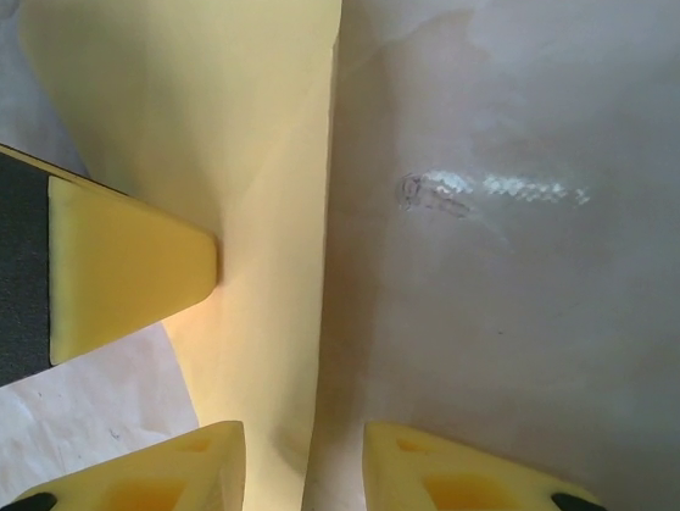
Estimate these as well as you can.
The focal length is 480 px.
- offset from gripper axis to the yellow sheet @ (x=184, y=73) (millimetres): left 30 / up 63
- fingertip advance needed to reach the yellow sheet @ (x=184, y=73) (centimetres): 6
